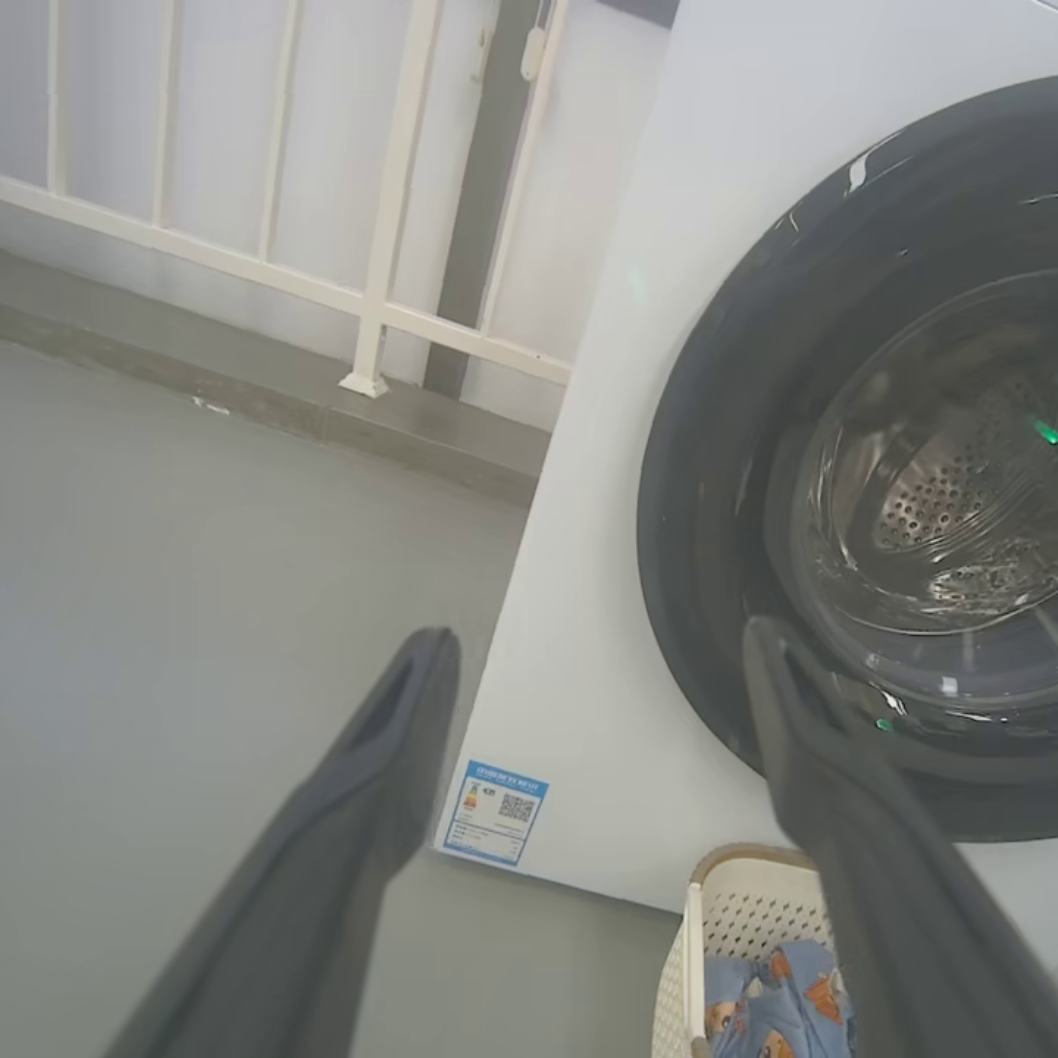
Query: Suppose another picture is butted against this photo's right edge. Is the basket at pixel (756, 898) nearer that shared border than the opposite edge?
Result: yes
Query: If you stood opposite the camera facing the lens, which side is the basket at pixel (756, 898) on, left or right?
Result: left
